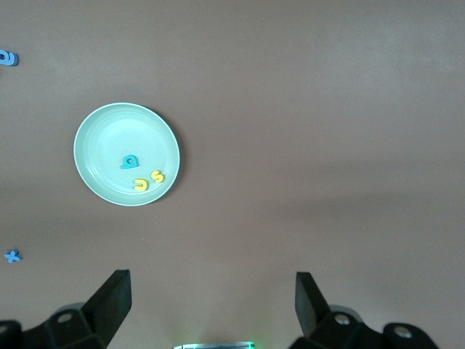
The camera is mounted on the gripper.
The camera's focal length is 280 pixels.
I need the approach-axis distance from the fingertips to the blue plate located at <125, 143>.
Approx. 15.5 in
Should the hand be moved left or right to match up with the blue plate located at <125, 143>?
Left
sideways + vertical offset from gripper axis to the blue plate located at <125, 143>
7.8 in to the left, 3.0 in up
